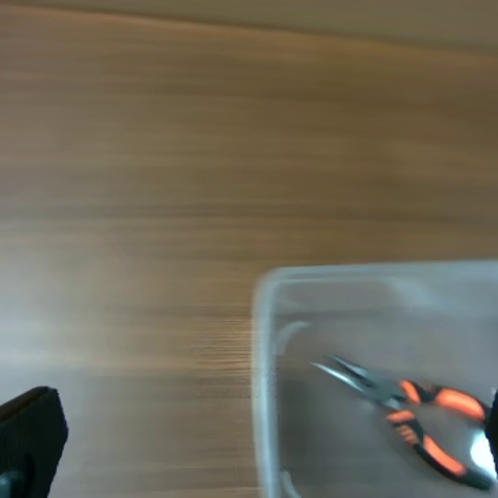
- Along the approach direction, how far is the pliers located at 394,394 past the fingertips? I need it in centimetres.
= 21.8
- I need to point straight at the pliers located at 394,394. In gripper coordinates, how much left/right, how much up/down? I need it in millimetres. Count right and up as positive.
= [+98, -206]
